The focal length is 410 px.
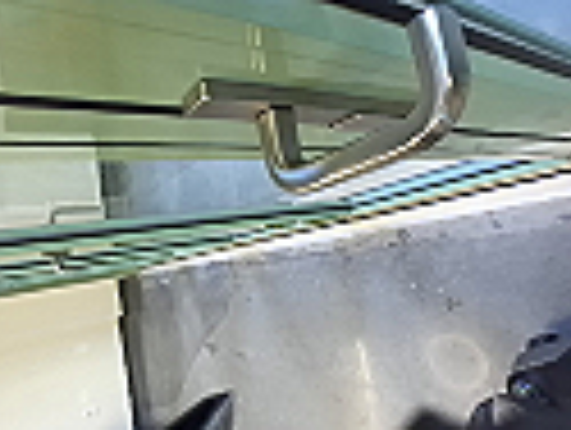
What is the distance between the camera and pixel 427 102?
0.165m

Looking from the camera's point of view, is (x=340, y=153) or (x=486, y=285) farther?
(x=486, y=285)

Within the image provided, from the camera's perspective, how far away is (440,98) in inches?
6.28

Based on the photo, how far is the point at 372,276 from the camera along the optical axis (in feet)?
5.247

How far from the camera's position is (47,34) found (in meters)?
0.167

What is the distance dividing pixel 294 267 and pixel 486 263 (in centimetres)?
95.2

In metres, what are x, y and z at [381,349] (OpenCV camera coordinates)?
(0.375, 0.526, 1.590)

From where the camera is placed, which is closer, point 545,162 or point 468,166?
point 545,162

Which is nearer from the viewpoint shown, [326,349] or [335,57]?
[335,57]

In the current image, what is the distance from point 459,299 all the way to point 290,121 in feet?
4.044

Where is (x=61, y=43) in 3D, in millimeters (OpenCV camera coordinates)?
(-90, -70, 173)

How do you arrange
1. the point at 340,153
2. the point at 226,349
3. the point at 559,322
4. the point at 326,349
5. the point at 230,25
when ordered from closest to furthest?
the point at 230,25 < the point at 340,153 < the point at 559,322 < the point at 326,349 < the point at 226,349

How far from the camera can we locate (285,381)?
213.2 cm

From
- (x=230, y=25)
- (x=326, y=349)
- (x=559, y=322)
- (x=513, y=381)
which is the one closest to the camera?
(x=230, y=25)

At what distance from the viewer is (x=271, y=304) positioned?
2166mm

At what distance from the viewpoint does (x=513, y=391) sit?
0.817 m

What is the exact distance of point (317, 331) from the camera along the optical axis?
1894mm

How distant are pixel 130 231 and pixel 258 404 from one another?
1721 mm

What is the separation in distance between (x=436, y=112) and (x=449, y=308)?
1.316m

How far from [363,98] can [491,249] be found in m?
1.085

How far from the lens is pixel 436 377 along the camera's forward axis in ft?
4.592

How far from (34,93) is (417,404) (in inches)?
62.52

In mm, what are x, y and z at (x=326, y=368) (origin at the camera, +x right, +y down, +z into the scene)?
(188, 694, 1863)
